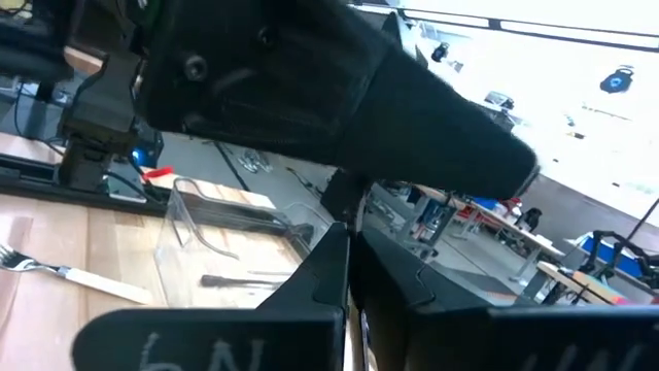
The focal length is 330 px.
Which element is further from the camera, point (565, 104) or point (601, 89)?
point (565, 104)

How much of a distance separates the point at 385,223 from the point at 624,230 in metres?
3.39

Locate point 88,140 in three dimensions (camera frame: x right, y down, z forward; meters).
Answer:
(-0.323, -0.056, 0.447)

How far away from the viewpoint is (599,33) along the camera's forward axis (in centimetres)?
229.5

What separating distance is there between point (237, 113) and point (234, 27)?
19 mm

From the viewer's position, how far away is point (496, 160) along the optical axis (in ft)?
0.21

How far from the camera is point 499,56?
459.0 centimetres

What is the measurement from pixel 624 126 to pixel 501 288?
2.54 meters

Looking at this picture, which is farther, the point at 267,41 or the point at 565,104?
the point at 565,104

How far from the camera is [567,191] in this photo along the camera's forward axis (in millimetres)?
4997

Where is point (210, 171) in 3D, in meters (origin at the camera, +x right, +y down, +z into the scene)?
(-1.111, -0.099, 3.179)

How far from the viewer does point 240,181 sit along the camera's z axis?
335.4cm

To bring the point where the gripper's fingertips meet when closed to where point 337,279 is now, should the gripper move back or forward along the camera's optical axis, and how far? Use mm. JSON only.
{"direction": "back", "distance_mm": 41}

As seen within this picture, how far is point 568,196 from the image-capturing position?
4962 mm

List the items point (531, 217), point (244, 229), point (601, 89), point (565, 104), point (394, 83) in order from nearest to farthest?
point (394, 83) < point (244, 229) < point (601, 89) < point (565, 104) < point (531, 217)

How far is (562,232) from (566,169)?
3.069 feet

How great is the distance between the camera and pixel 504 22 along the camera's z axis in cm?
284.1

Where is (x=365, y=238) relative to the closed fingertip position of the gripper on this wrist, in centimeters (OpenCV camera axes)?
(0.0, -0.3, -1.5)

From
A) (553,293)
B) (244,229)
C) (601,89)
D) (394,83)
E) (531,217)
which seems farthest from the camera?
(531,217)

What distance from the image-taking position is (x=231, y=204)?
2.248 feet

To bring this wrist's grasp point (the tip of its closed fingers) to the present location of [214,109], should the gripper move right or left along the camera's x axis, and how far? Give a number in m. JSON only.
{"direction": "left", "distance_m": 0.038}

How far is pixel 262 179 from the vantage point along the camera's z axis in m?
3.72

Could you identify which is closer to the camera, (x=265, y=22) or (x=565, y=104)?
(x=265, y=22)

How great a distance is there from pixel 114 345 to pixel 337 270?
0.04 metres

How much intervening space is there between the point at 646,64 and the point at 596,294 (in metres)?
2.85

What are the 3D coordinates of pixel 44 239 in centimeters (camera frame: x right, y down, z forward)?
(-32.3, 6.6, 37.8)

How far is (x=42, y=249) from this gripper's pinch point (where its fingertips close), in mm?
415
